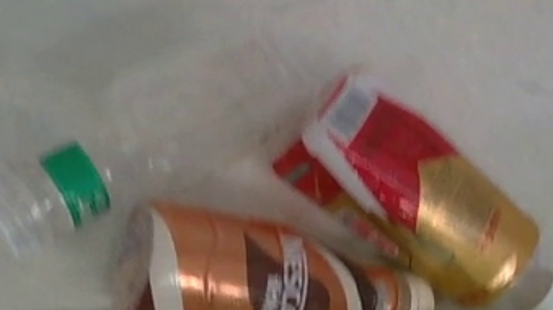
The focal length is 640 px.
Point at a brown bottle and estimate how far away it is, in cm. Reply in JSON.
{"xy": [268, 283], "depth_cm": 28.1}
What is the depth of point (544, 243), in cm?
42.9
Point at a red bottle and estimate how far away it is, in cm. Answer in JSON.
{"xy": [421, 198], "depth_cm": 32.1}
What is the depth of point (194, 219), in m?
0.274
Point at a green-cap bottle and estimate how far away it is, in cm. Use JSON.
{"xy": [53, 188], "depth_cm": 27.0}
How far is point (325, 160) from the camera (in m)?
0.317
